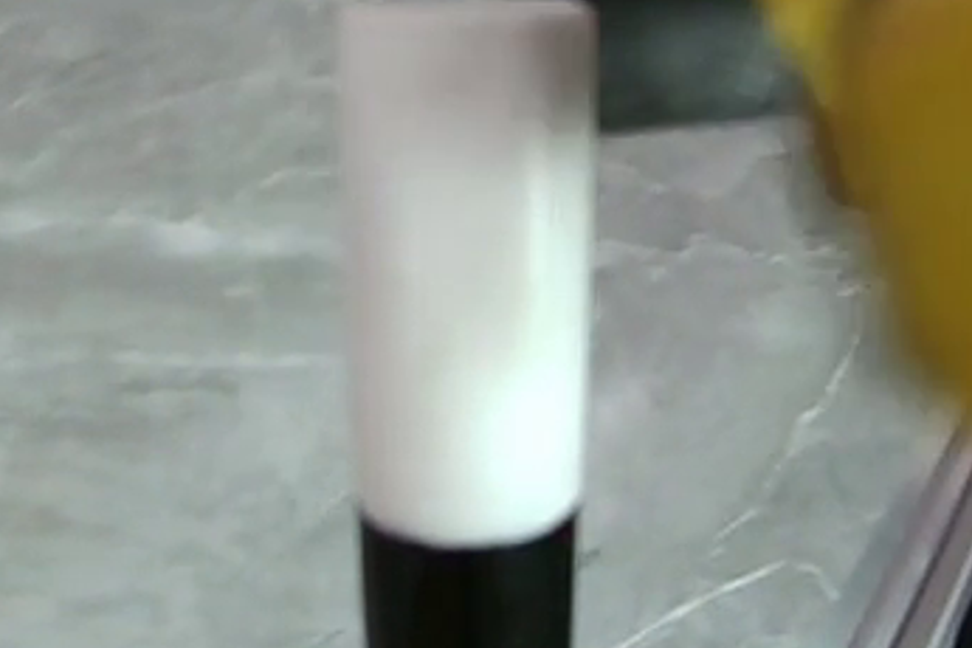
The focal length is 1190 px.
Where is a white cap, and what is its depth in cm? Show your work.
Pixel: (466, 100)
Edge pixels: (469, 4), (469, 547)
Apparent size = 547 - 4 = 543 px
True size ≈ 3.1 cm
Depth = focal length · true size / apparent size = 1190 · 3.1 / 543 = 6.8 cm
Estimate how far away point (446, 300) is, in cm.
6.4
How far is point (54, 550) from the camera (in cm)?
23.0
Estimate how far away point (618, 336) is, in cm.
32.2
